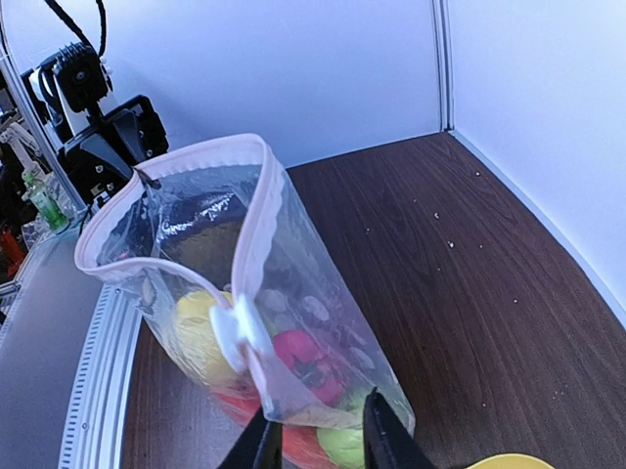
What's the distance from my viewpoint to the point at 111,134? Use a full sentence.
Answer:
Measured from the camera, the point at 111,134 is 238 mm away.
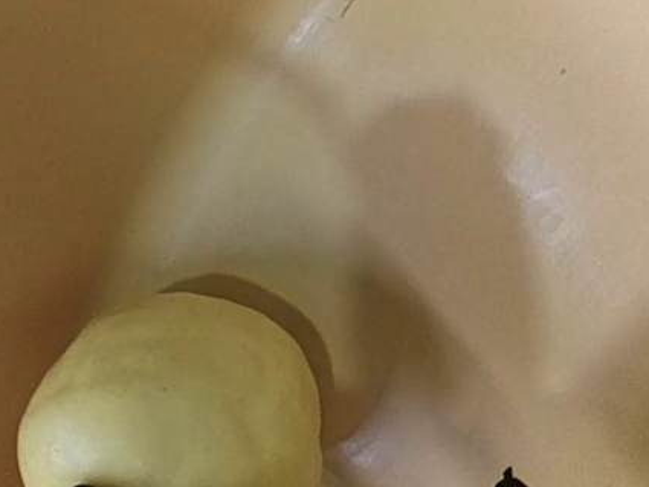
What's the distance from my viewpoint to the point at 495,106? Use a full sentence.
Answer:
Measured from the camera, the point at 495,106 is 124 mm away.
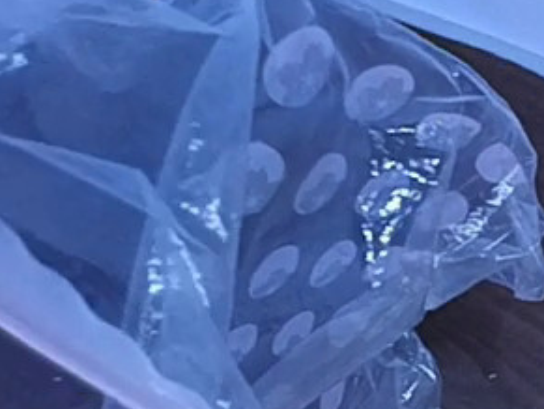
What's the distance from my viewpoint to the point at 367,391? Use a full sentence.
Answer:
Measured from the camera, the point at 367,391 is 342 mm away.
